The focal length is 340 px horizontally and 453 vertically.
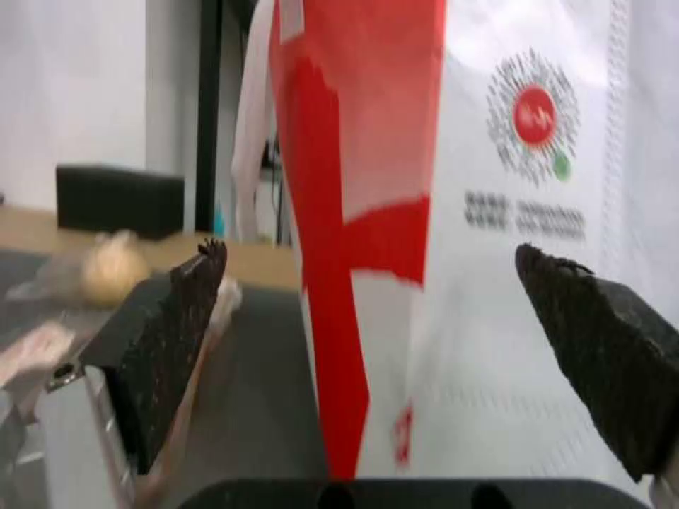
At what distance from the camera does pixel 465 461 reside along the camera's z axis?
0.169 metres

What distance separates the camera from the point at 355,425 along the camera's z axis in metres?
0.176

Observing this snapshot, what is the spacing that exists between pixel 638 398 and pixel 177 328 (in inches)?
4.30

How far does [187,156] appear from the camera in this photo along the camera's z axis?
3.245 ft

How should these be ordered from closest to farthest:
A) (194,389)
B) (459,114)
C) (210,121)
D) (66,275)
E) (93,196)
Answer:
1. (459,114)
2. (194,389)
3. (66,275)
4. (93,196)
5. (210,121)

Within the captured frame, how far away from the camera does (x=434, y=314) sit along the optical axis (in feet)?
0.526

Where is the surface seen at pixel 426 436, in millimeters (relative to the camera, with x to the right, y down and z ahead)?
(42, 67, 167)

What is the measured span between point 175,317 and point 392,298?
0.101 meters

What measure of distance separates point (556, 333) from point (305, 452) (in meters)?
0.214

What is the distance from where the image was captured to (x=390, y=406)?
16.8 cm

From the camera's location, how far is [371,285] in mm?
168

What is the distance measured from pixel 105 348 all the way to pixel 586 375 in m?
0.116

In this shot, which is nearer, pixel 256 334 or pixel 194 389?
pixel 194 389

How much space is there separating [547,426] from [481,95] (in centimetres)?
12.5

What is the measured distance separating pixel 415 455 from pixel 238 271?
48.7cm

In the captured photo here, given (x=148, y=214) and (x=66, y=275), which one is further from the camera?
(x=148, y=214)

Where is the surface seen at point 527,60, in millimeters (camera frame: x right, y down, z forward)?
(88, -68, 161)

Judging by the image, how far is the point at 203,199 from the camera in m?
0.942

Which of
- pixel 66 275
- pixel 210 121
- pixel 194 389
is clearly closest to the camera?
pixel 194 389

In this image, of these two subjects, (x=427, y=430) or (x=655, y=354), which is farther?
(x=427, y=430)

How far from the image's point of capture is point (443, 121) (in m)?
0.158

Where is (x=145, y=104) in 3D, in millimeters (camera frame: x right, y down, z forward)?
(-440, -252, 770)

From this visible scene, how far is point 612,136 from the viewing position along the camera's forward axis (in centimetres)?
16.7
